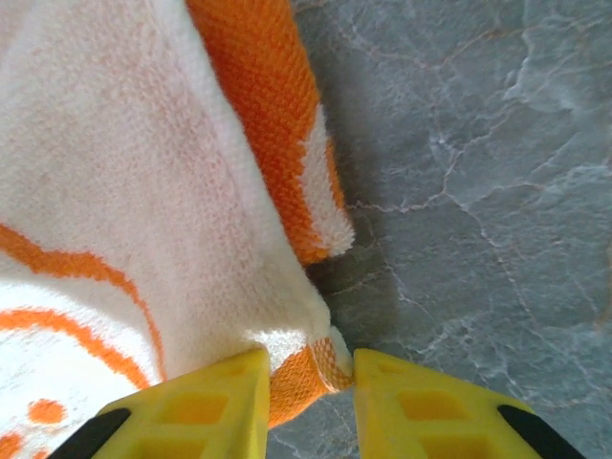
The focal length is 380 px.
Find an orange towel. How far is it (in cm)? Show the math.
Pixel: (251, 38)
Edges: (246, 134), (320, 102)
Span in the image = √((320 − 246)² + (134 − 102)²) = 81 px
Actual span ≈ 1.8 cm
Depth = focal length × actual span / span in the image = 380 × 1.8 / 81 = 8.4 cm
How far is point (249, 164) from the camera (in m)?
0.082
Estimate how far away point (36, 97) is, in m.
0.091
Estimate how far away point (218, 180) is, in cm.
8.4
